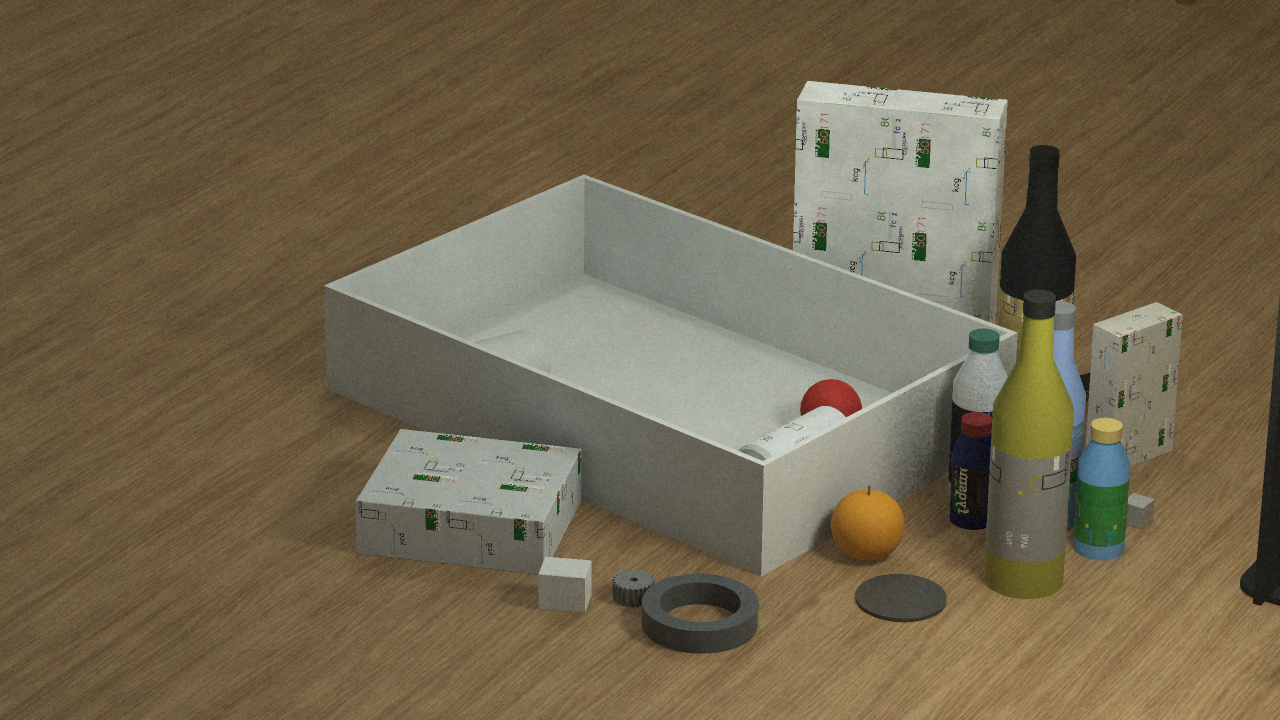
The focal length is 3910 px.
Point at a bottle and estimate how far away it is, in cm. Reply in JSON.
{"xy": [1102, 493], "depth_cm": 376.7}
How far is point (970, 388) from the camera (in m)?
3.848
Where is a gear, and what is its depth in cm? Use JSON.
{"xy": [631, 587], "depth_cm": 370.4}
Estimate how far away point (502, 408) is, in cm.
394.2
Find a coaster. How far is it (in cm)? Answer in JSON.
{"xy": [901, 598], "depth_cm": 372.0}
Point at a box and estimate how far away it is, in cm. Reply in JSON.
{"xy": [903, 189], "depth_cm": 411.4}
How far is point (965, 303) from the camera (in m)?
4.153
